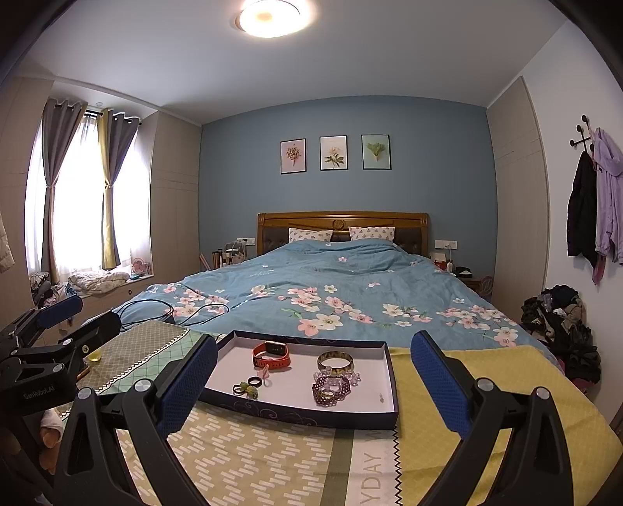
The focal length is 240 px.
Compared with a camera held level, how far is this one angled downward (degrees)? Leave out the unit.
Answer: 9
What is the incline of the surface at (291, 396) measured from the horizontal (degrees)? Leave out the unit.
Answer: 1
